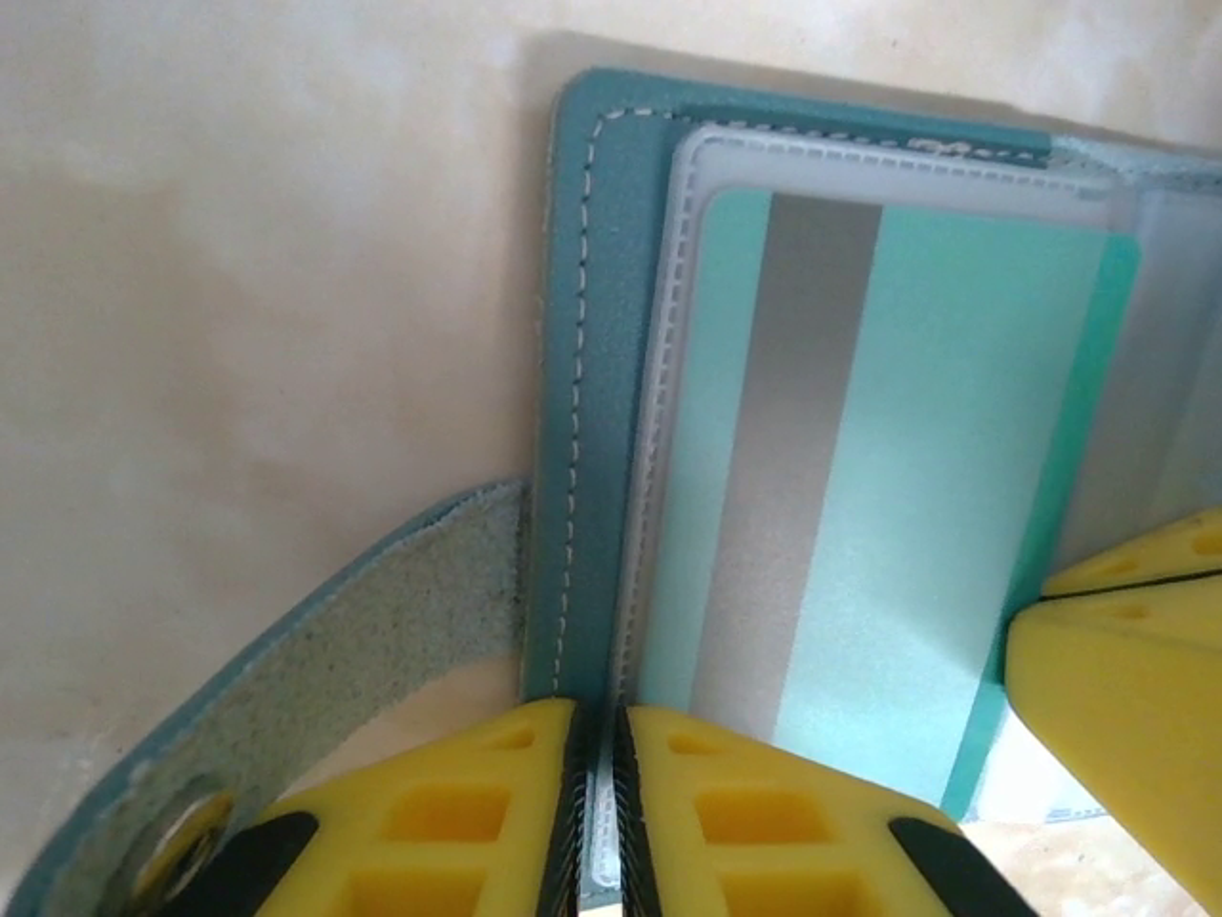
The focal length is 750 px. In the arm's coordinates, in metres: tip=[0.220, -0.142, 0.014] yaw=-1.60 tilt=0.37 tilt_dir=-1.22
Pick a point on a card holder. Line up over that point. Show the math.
Card holder: pixel (583, 383)
Going straight down, the gripper lands at: (604, 739)
Offset right in the picture: about -0.003 m
Offset up in the picture: about 0.046 m
Picture right, in the arm's axes = (cos(yaw), sin(yaw)) = (cos(-1.60), sin(-1.60)) = (-0.029, -1.000)
Picture up, in the arm's axes = (-sin(yaw), cos(yaw)) = (1.000, -0.029)
Move = offset right * picture right + offset up * picture up = -0.003 * (-0.029, -1.000) + 0.046 * (1.000, -0.029) = (0.046, 0.002) m
Target = tip + move = (0.220, -0.142) + (0.046, 0.002) = (0.266, -0.140) m
Length of the move = sqrt(0.046^2 + 0.002^2) = 0.046 m
Lined up before the move (within 0.02 m)? 0.046 >= 0.02, so no
